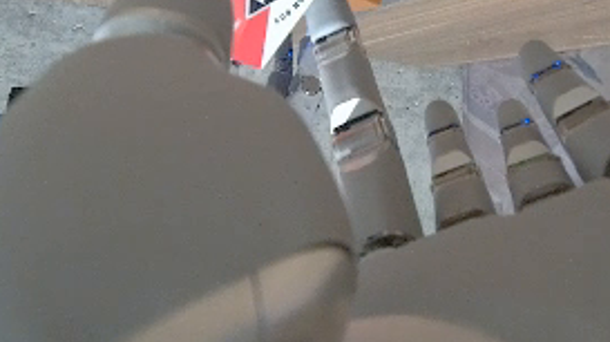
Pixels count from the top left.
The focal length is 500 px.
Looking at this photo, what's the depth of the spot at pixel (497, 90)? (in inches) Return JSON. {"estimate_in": 25.3}
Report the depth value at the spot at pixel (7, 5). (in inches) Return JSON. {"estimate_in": 25.7}
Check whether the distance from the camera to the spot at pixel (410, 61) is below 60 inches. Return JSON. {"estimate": true}
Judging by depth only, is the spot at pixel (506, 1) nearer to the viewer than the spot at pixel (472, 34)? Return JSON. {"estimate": true}
